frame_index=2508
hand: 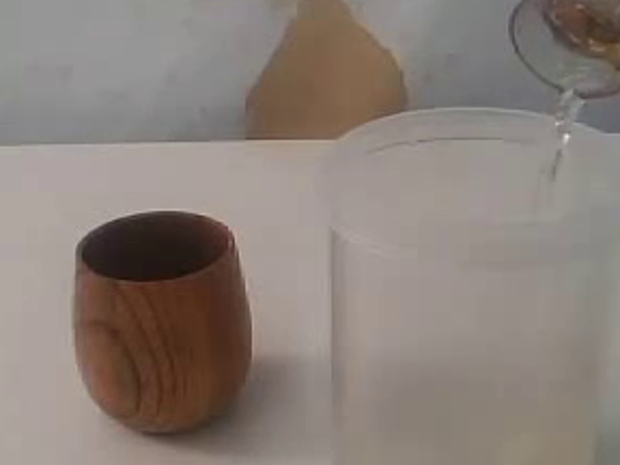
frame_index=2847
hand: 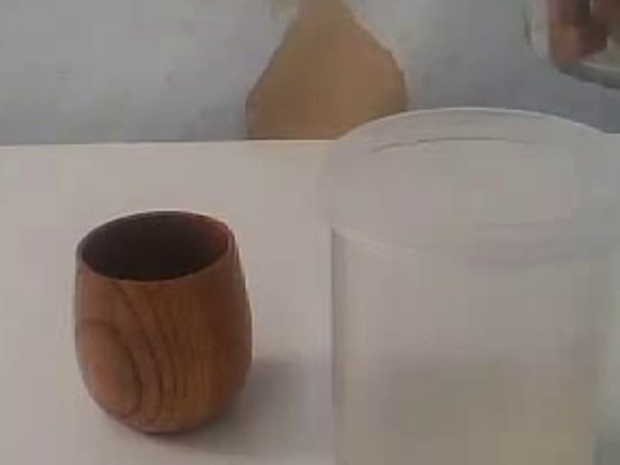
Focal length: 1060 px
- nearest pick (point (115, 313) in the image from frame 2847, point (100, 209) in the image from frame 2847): point (115, 313) in the image from frame 2847
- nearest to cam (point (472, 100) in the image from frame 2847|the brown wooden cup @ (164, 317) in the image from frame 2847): brown wooden cup @ (164, 317) in the image from frame 2847
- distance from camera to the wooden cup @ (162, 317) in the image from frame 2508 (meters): 0.399
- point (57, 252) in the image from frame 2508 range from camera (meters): 0.576
